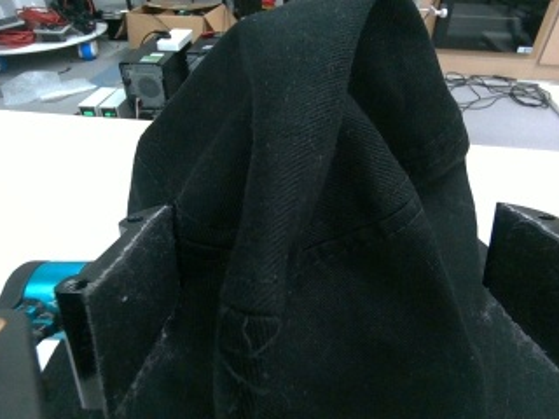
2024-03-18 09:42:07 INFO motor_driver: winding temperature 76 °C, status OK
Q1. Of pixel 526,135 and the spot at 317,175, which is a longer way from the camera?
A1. pixel 526,135

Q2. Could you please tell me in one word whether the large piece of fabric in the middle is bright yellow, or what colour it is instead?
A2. Black

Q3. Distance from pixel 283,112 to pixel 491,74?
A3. 109.0 inches

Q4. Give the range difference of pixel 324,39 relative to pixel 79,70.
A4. -90.9 inches

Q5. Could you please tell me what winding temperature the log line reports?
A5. 76 °C

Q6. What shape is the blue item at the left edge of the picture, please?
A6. It looks rounded, like a short cylinder.

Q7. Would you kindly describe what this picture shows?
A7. A dark piece of fabric is bunched up between two gripper jaws over a white surface, with boxes, cables and electronic equipment in the room behind.

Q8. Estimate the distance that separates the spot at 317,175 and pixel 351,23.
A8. 1.6 inches

